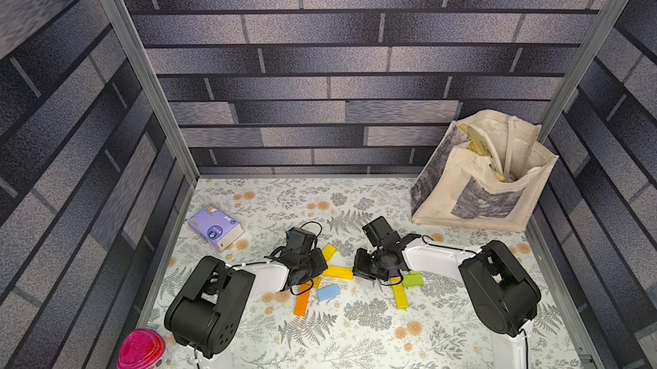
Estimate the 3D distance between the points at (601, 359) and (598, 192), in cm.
43.5
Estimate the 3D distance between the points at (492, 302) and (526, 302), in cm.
6.4
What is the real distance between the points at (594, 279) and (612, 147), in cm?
34.3
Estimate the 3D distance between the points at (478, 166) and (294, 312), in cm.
62.4
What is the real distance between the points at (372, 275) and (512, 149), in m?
0.583
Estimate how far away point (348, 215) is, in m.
1.125
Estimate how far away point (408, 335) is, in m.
0.875
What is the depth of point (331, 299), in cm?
94.0
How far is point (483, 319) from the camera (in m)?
0.569
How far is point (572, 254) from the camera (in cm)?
97.9
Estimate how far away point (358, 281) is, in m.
0.973
